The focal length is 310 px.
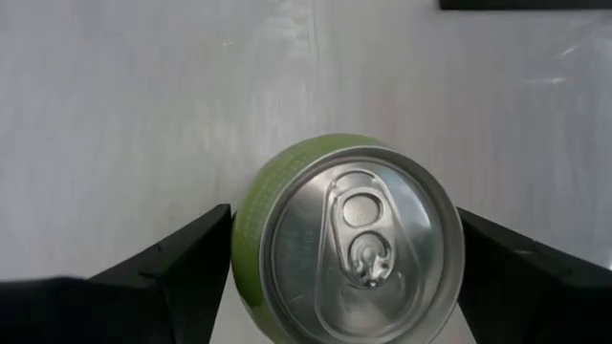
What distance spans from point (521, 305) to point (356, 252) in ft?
0.125

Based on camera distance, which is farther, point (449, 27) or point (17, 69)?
point (449, 27)

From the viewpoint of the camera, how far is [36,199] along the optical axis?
0.562 ft

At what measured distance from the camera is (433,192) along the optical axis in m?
0.086

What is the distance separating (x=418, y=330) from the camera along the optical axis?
84 millimetres

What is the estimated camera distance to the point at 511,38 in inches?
9.42

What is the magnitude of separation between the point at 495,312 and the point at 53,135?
0.223 m

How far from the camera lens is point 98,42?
184mm

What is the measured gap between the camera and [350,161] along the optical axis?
86 millimetres

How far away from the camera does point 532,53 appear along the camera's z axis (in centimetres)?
24.2

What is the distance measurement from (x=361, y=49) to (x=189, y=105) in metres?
0.122

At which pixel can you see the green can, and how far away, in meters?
(344,240), 0.083 meters

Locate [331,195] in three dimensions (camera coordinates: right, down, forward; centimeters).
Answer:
(0.7, 0.6, 8.5)

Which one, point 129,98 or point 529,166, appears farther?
point 529,166

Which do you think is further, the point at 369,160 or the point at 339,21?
the point at 339,21

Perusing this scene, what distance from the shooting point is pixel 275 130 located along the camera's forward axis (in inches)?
7.86

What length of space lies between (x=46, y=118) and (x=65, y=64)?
34 mm

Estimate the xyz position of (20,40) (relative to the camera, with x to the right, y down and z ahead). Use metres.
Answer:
(-0.164, -0.076, 0.176)
